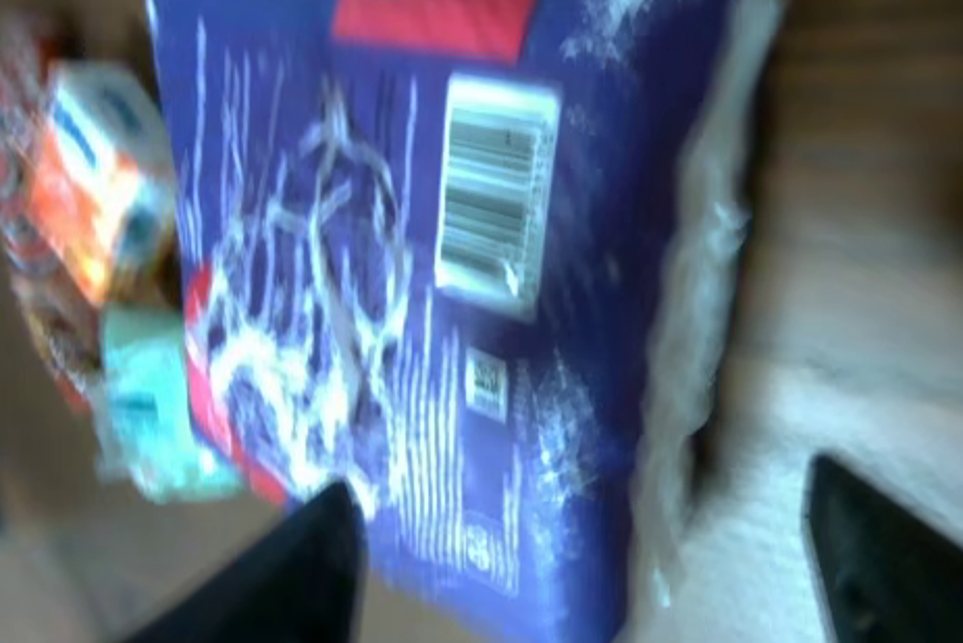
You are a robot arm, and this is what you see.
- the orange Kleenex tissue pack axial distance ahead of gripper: 14.4 centimeters
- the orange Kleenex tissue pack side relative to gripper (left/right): Left
